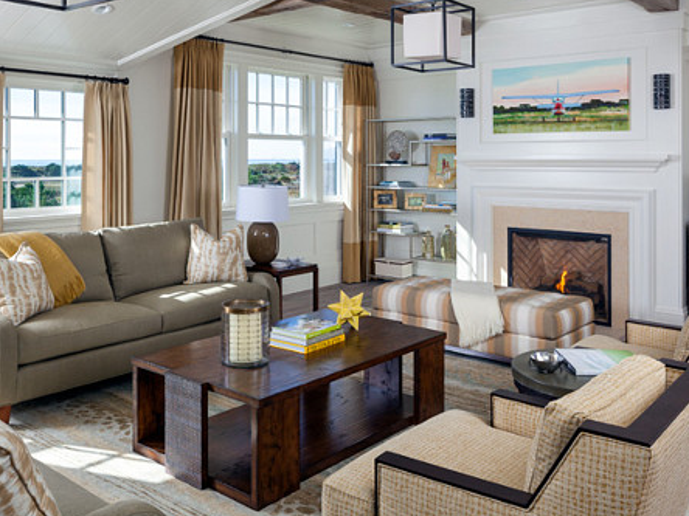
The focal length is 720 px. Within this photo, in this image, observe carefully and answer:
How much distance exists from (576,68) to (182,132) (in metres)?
3.17

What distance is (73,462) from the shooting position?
10.2 ft

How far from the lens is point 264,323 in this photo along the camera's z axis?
10.1 ft

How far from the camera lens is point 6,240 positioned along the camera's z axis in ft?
13.4

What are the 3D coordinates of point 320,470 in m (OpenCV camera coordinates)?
(-0.10, 0.86, 2.96)

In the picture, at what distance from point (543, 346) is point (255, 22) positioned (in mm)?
3740

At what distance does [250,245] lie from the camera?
5.44m

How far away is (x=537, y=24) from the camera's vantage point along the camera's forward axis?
19.4 feet

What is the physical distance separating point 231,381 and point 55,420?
4.40 ft

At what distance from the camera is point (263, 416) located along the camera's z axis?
269cm

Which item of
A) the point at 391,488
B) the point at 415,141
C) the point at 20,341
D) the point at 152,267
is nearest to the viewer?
the point at 391,488

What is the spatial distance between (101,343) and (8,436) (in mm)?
2552

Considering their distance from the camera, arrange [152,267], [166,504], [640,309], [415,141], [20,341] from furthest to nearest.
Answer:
[415,141] → [640,309] → [152,267] → [20,341] → [166,504]

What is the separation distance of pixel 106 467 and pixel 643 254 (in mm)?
4214

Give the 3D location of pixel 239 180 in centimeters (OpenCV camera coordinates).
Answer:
(-95, -70, 651)

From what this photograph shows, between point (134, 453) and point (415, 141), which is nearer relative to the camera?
point (134, 453)

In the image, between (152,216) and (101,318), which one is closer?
(101,318)

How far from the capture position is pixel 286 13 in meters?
5.82

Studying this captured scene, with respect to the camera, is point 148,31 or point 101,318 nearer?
point 101,318

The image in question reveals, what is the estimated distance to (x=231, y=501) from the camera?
2.79 meters

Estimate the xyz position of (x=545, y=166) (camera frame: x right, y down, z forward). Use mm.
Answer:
(1626, -745, 5935)

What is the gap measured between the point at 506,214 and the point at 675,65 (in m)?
1.71

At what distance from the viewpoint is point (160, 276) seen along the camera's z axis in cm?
478
